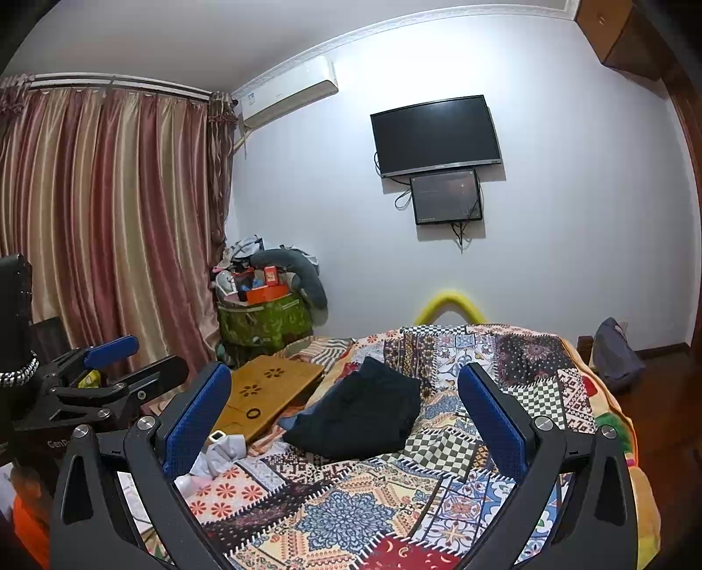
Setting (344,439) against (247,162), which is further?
(247,162)

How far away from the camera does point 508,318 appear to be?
142.1cm

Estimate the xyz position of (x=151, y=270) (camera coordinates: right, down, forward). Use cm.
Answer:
(-121.6, -12.9, 140.5)

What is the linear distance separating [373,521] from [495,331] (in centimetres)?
76.8

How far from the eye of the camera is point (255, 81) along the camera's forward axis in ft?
5.634

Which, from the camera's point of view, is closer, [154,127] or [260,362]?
[260,362]

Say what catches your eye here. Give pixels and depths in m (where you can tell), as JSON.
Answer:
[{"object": "curtain", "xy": [110, 219]}, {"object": "TV", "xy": [435, 134], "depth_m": 1.293}]

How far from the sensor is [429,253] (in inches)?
61.37

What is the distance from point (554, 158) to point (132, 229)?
8.358ft

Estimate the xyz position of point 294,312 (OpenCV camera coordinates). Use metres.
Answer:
(-0.333, 0.146, 1.817)

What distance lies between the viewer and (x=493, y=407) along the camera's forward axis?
0.245 feet

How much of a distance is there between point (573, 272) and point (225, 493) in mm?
1825

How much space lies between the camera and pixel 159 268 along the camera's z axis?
145.1 cm

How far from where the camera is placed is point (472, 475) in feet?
1.123

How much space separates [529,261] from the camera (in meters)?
1.287

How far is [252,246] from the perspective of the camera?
1973 millimetres

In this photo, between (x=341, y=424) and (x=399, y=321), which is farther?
(x=399, y=321)

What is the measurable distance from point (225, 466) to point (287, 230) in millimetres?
1710
